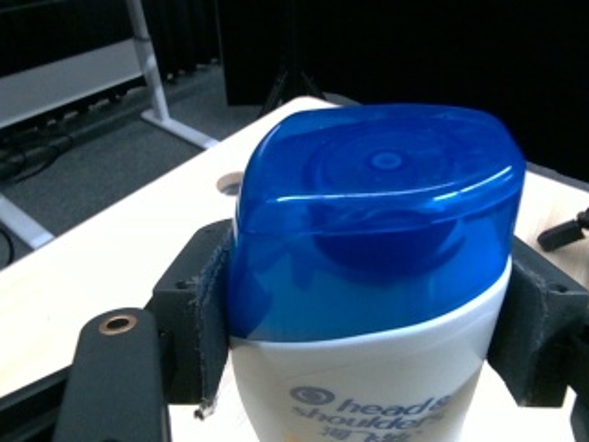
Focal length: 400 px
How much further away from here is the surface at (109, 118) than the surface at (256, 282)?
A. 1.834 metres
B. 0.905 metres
A
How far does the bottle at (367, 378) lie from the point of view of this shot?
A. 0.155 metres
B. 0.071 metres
B
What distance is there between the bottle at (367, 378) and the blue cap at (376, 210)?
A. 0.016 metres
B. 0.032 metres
B
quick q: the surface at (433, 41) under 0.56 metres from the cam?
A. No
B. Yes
A
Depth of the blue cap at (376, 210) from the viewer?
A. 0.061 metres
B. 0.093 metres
A
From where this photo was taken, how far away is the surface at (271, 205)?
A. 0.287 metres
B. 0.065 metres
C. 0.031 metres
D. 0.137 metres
B
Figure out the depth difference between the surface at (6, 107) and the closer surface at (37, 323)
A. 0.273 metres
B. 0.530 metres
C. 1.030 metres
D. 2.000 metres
C
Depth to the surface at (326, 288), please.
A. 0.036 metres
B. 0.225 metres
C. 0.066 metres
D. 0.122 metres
C
